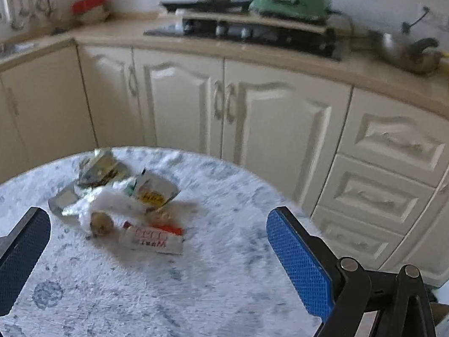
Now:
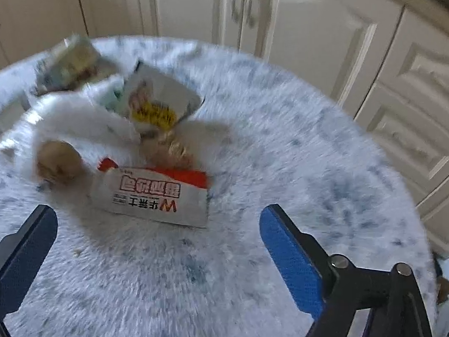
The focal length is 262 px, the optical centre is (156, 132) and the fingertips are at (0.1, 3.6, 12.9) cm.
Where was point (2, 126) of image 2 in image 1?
[59, 202]
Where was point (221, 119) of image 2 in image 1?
[191, 200]
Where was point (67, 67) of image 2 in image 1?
[100, 170]
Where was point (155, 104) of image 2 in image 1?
[153, 192]
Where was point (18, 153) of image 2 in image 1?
[80, 218]
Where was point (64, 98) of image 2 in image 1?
[108, 190]
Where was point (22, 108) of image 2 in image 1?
[71, 192]
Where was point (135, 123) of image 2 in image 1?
[142, 203]
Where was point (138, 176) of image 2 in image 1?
[144, 230]
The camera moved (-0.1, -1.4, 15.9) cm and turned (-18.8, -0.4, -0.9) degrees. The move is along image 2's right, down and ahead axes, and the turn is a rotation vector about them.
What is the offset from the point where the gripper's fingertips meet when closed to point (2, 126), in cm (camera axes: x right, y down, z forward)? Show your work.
Same point in image 1: (59, 202)
Lens distortion: too large to triangulate
Depth ~ 19.8 cm
Right of the camera ~ -13.3 cm
Down from the camera ~ -0.5 cm
From the fingertips = (right, down, depth) - fingertips = (-13.3, -0.5, 19.8) - (0.1, 3.6, 12.9) = (-13.4, -4.1, 6.9) cm
Between the fingers? no
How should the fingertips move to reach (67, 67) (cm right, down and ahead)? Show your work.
Same point in image 1: (100, 170)
Lens distortion: too large to triangulate
Depth ~ 22.5 cm
Right of the camera ~ -8.2 cm
Down from the camera ~ -6.0 cm
From the fingertips = (right, down, depth) - fingertips = (-8.2, -6.0, 22.5) - (0.1, 3.6, 12.9) = (-8.3, -9.6, 9.6) cm
Between the fingers? no
